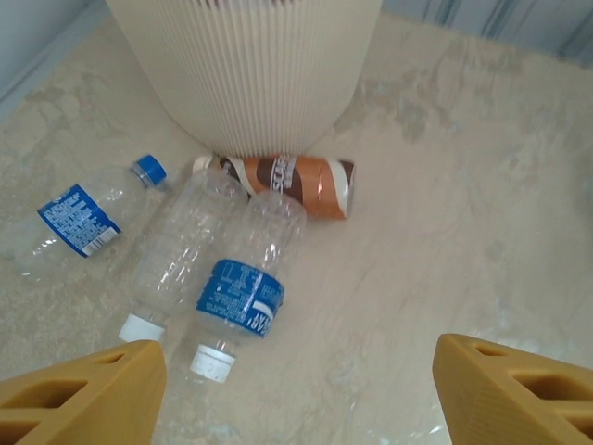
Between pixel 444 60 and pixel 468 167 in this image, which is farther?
pixel 444 60

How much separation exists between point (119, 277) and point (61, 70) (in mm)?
308

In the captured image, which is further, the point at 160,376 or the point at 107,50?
the point at 107,50

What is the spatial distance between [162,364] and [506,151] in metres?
0.448

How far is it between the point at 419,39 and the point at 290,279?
1.277ft

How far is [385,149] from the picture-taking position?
16.45 inches

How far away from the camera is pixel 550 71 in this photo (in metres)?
0.478

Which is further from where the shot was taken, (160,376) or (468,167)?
(468,167)

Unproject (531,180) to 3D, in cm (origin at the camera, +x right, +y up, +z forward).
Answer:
(26.9, 4.5, 40.3)

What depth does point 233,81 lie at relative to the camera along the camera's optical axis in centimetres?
27.7

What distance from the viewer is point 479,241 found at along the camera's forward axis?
37.0 cm

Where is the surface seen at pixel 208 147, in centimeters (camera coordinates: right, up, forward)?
(-9.5, 8.2, 40.9)

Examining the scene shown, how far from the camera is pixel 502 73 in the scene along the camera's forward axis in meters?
0.475

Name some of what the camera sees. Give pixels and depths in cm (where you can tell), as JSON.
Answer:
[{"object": "pink bin", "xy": [251, 75], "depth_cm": 26.9}, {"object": "table", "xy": [454, 213], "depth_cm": 38.3}, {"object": "clear bottle", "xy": [243, 279]}]

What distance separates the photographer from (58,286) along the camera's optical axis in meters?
0.344

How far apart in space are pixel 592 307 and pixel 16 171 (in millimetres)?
614

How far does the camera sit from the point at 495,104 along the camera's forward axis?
45.1 centimetres

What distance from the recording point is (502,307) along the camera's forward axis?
1.117 feet
